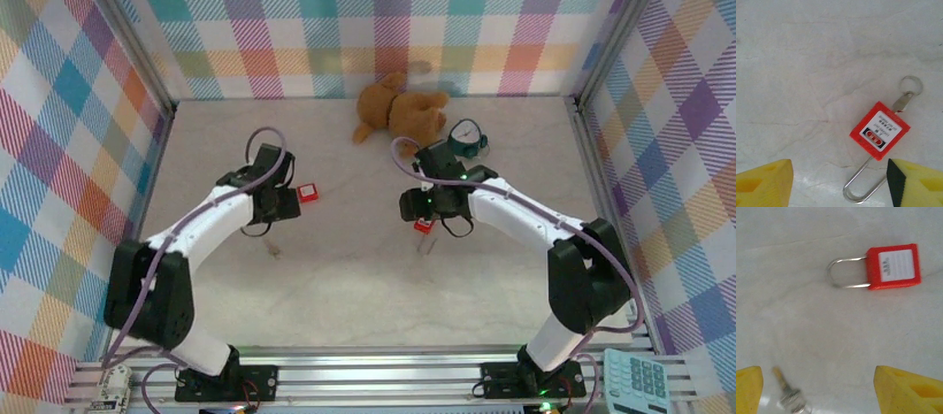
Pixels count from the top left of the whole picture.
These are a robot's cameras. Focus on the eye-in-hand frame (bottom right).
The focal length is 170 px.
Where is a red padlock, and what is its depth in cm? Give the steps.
Position in the image: (894, 266)
Edges: (826, 272), (920, 264)
Span in pixels = √((920 − 826)² + (272 − 264)²) = 94 px
Real span ≈ 8.8 cm
Distance = focal length × real span ÷ span in pixels = 170 × 8.8 ÷ 94 = 15.9 cm
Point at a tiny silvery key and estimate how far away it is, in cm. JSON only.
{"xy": [787, 393], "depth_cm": 17.6}
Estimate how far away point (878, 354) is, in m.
0.176
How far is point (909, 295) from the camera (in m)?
0.176
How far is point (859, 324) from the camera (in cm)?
17.6
